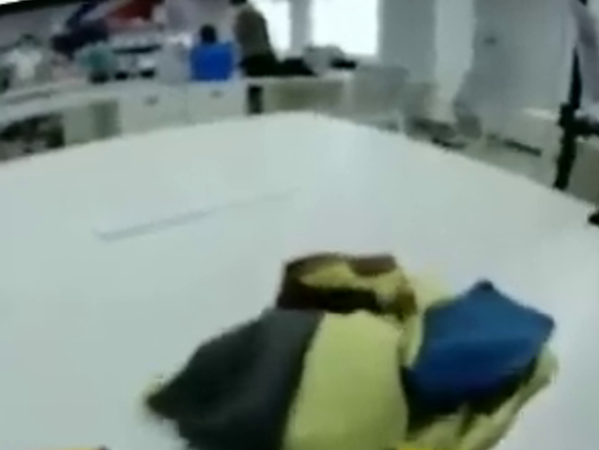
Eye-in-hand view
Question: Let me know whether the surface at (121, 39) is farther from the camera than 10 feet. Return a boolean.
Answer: true

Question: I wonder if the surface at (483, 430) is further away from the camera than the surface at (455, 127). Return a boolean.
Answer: false

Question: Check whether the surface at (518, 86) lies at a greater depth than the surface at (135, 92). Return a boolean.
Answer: true

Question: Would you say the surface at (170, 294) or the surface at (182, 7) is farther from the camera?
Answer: I'd go with the surface at (182, 7).

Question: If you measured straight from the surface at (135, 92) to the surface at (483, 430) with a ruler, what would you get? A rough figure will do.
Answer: Roughly 8 feet in a straight line.

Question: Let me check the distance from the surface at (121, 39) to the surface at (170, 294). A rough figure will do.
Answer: ~20 feet

